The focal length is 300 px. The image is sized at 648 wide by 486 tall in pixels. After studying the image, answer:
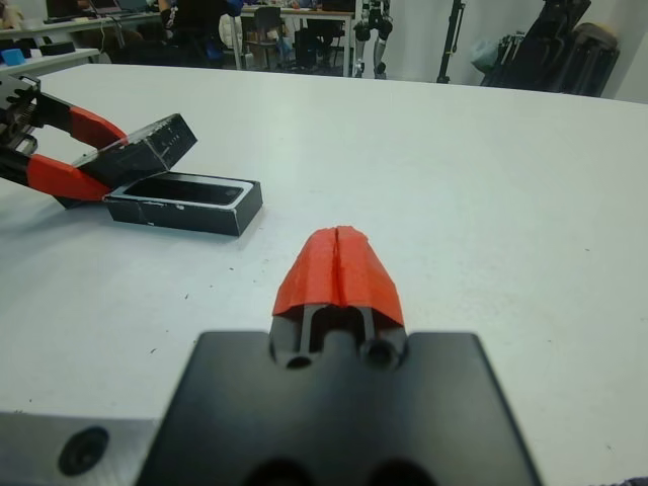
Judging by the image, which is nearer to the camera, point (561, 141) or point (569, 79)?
point (561, 141)

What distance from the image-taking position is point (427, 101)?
0.493m

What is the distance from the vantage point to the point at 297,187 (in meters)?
0.278

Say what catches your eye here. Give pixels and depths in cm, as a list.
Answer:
- lid (143, 149): 22.1 cm
- box (183, 215): 21.8 cm

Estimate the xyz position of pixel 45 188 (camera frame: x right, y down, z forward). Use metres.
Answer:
(-0.207, -0.053, 0.212)

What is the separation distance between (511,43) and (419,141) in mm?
2559

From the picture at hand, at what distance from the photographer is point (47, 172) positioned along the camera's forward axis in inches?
8.17

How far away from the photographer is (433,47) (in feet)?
9.648

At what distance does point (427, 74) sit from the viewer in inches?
121.28

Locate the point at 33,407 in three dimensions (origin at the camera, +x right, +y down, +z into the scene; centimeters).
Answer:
(-13.2, 6.4, 12.8)

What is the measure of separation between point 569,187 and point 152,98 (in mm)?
586

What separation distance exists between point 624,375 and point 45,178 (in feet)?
1.223

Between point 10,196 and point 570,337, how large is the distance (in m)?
0.435

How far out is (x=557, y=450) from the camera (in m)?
0.122

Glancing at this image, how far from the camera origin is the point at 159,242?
8.47 inches

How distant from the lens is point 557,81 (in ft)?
5.838

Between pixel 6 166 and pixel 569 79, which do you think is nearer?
pixel 6 166

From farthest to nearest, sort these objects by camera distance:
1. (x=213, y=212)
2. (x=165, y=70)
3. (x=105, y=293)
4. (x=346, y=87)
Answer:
(x=165, y=70)
(x=346, y=87)
(x=213, y=212)
(x=105, y=293)
